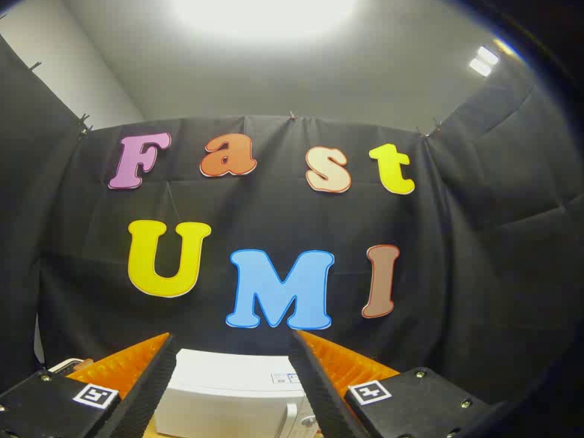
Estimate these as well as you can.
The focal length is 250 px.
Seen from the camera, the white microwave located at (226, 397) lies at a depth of 369 mm.
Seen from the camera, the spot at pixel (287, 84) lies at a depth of 1961 mm.
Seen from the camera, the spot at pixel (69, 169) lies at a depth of 773 mm.
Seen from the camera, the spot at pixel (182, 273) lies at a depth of 719 mm.
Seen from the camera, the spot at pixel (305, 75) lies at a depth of 1857 mm.
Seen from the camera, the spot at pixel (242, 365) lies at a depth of 550 mm.
